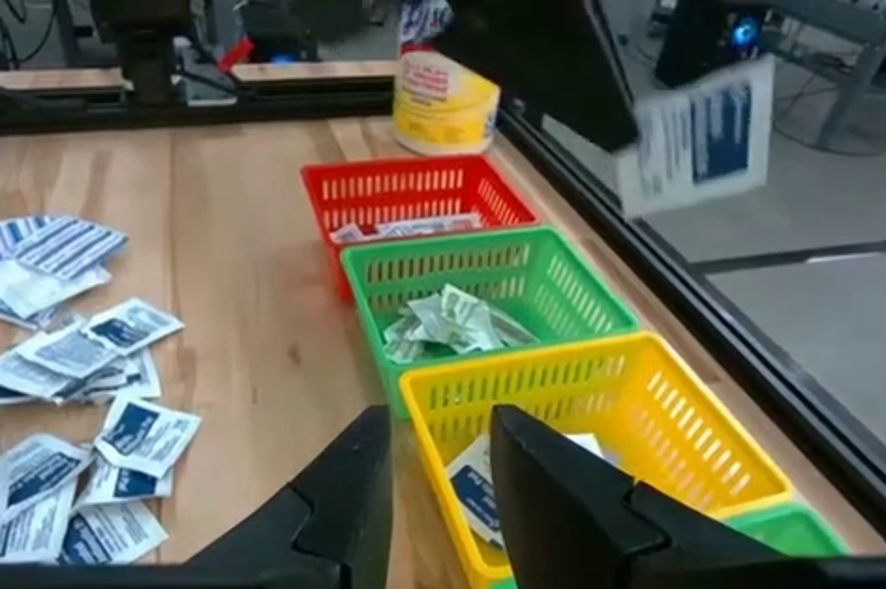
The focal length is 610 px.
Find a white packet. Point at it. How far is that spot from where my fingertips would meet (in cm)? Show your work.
Where the fingertips would meet: at (457, 438), depth ≈ 10.9 cm
White packet: at (113, 531), depth ≈ 28.8 cm
Forward = object depth − fingertip depth = 28.8 − 10.9 = 17.9 cm
Right of the fingertips ≈ -14.6 cm
Down from the fingertips ≈ 7.6 cm
Distance = √(forward² + right² + down²) = √(17.9² + (-14.6)² + 7.6²) = 24.3 cm
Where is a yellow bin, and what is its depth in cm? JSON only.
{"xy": [611, 387], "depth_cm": 35.6}
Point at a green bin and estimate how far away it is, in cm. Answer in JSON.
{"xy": [519, 269], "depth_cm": 43.1}
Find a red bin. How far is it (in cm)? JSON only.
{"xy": [381, 190], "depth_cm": 49.1}
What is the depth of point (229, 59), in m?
0.69
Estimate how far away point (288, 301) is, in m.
0.43
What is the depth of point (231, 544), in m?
0.06
